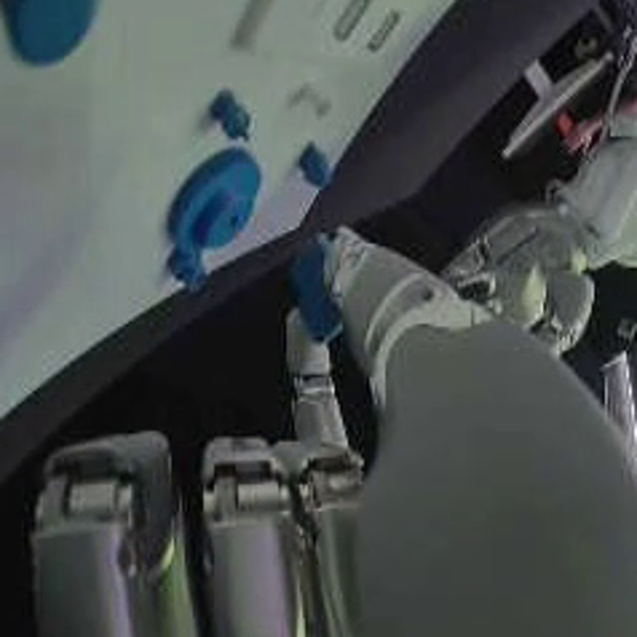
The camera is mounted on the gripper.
the point at (148, 60) or the point at (550, 105) nearer to camera -> the point at (148, 60)
Camera distance of the point at (92, 349)? -> approx. 0.236 m
Tell which is farther away: the point at (113, 92) or the point at (164, 121). -> the point at (164, 121)
What's the depth of the point at (271, 105) in this frame? -> approx. 0.199 m
Where along the depth axis is the point at (236, 65), counting from the camera? -> approx. 0.157 m
